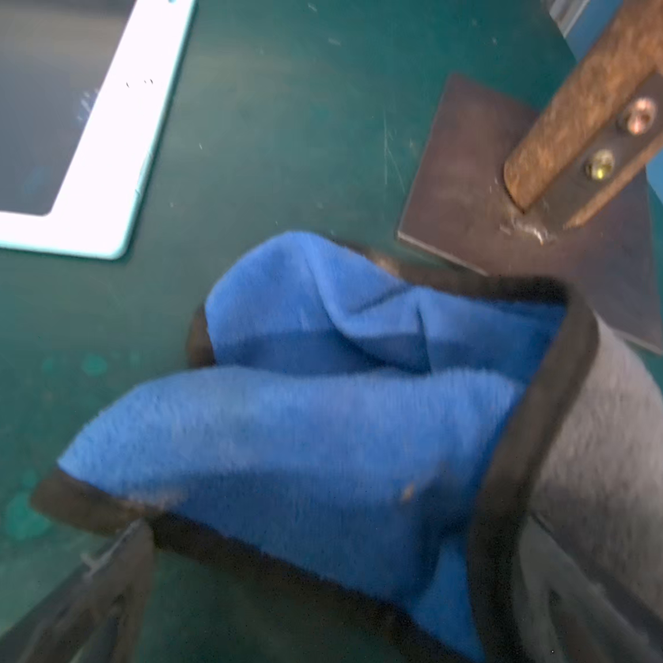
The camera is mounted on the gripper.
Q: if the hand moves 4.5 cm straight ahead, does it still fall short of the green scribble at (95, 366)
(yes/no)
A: Yes.
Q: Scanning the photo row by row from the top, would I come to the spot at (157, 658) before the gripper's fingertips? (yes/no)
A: No.
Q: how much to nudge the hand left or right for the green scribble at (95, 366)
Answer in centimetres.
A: 8.6 cm left.
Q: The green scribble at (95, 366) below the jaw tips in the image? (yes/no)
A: No.
